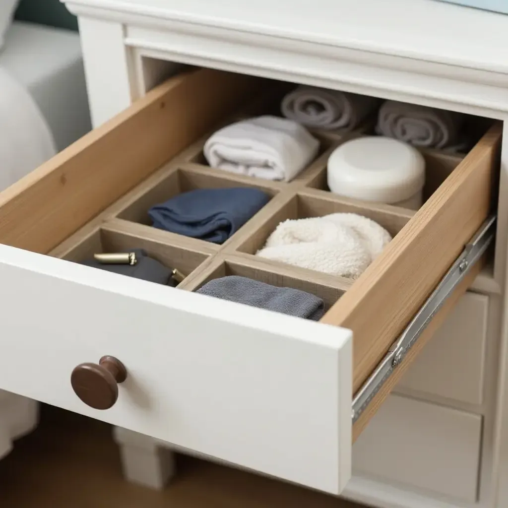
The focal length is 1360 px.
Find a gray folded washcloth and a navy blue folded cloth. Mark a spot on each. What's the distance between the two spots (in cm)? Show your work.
Gray folded washcloth: at (265, 296), depth: about 114.8 cm
Navy blue folded cloth: at (208, 212), depth: about 128.4 cm
Offset in the image plane: about 9.2 cm
Depth offset = 128.4 - 114.8 = 13.6 cm
Distance = sqrt(offset in the image plane^2 + depth offset^2) = sqrt(9.2^2 + 13.6^2) = 16.4 cm
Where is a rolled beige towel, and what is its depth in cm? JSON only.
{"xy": [327, 108], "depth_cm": 142.5}
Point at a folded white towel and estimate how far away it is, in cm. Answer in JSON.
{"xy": [327, 244], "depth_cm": 121.9}
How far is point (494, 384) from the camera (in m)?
1.349
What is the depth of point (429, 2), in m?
1.297
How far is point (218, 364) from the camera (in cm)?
102.5
